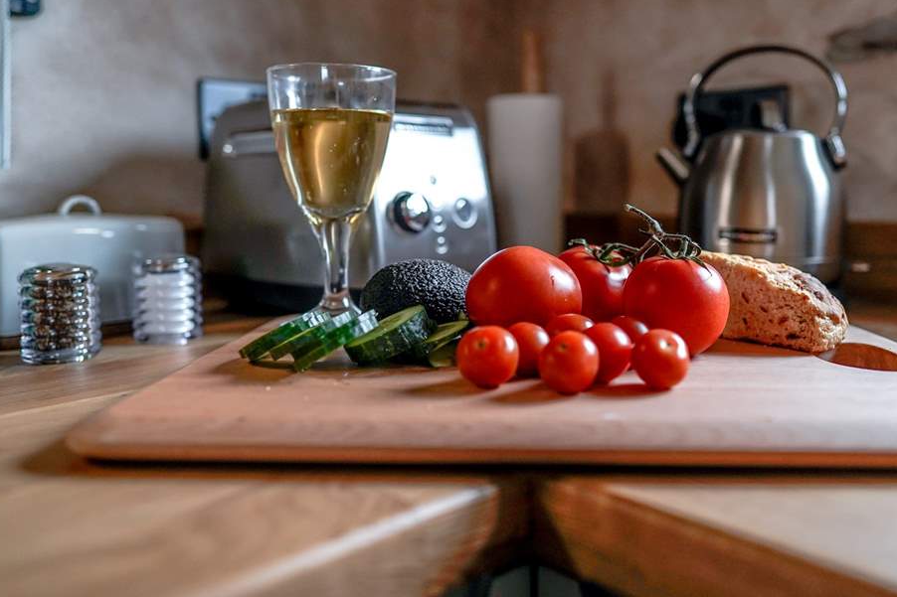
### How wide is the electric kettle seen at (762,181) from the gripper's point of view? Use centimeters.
I'd estimate 19.1 cm.

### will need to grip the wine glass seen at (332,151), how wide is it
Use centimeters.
About 7.8 cm, judging by the image.

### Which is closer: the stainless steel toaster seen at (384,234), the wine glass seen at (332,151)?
The wine glass is closer to the camera.

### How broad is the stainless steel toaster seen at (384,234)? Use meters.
0.257 m wide.

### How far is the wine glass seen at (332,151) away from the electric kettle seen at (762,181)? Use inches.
Around 16.3 in.

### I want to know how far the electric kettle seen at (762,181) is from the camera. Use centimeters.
91.7 cm or so.

